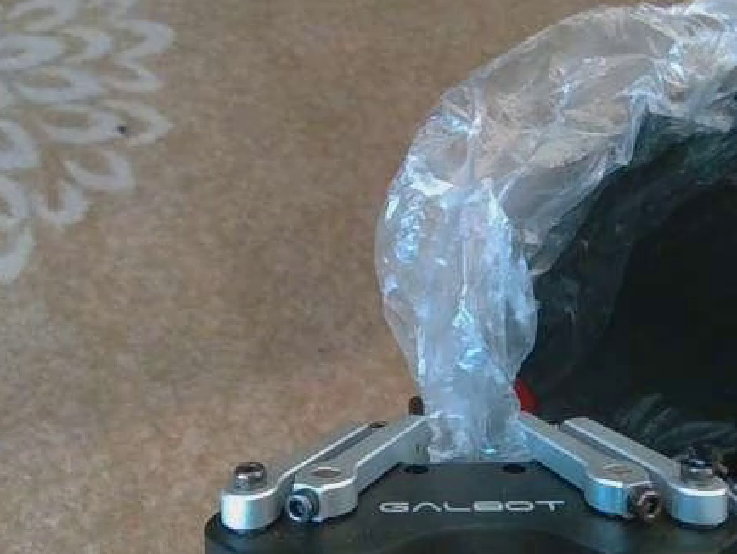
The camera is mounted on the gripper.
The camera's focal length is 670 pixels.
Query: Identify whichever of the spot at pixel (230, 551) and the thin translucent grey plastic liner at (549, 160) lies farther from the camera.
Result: the thin translucent grey plastic liner at (549, 160)
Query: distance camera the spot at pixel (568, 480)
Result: 13 centimetres
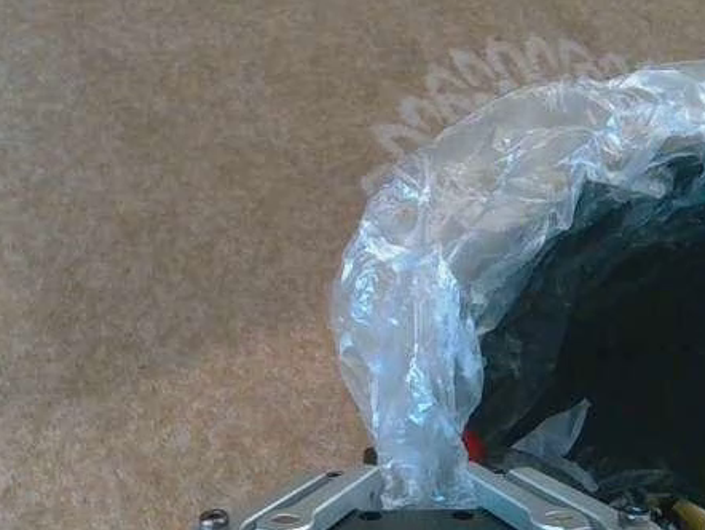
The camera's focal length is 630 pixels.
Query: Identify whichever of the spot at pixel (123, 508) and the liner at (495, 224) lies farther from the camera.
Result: the spot at pixel (123, 508)
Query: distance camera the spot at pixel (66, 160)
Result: 49 centimetres
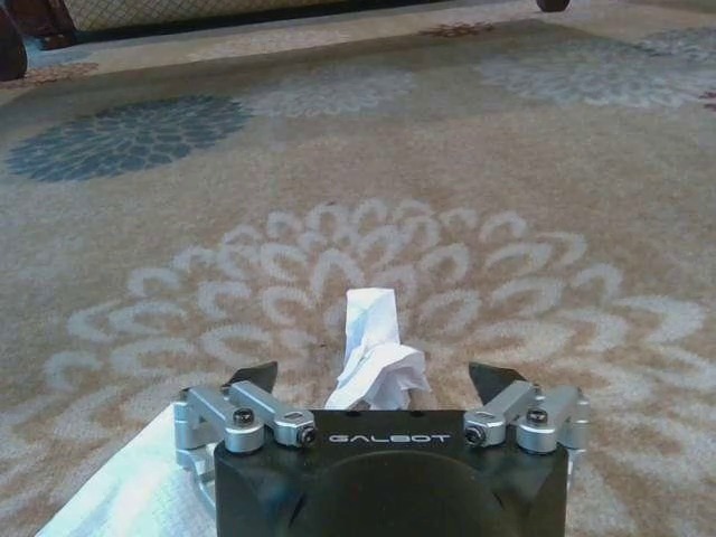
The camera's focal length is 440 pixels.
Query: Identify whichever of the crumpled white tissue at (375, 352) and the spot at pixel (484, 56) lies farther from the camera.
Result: the spot at pixel (484, 56)
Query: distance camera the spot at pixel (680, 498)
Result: 20 centimetres
